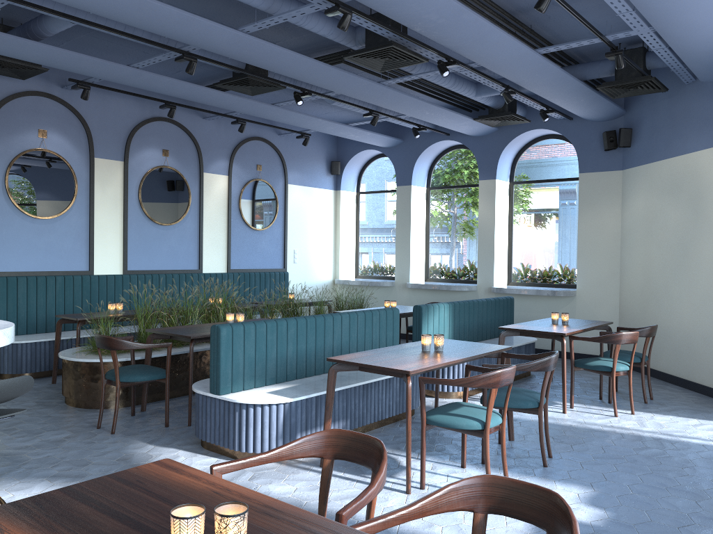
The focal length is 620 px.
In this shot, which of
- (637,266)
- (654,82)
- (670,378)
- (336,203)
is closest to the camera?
(654,82)

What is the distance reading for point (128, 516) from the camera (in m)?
1.66

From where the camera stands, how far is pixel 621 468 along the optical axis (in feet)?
14.2

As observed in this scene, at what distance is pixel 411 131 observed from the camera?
10.7m

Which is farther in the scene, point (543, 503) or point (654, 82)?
point (654, 82)

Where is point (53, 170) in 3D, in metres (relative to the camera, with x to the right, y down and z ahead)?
(-3.74, -1.19, 7.62)

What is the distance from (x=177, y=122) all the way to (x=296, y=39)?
2768mm

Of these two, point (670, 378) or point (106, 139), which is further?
point (106, 139)

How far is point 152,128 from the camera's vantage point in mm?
8687

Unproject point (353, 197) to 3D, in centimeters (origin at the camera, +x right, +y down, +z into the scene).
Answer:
(-6, -134, 1198)

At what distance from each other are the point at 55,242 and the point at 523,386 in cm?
591

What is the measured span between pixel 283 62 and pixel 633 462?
188 inches

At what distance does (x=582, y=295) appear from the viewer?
8.82 m

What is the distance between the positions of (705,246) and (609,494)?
13.1 ft

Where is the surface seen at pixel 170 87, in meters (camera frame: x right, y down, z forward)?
(-2.19, -2.11, 7.25)

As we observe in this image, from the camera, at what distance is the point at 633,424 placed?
547cm

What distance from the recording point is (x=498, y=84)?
23.3 ft

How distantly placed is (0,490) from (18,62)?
464 centimetres

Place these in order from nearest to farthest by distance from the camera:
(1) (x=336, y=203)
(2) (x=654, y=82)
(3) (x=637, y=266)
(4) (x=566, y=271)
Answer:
(2) (x=654, y=82)
(3) (x=637, y=266)
(4) (x=566, y=271)
(1) (x=336, y=203)

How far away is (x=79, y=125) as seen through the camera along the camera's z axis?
7.88 meters

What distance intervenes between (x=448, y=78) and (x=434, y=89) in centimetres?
105

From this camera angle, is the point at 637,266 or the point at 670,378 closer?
the point at 670,378

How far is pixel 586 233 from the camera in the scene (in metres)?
8.78
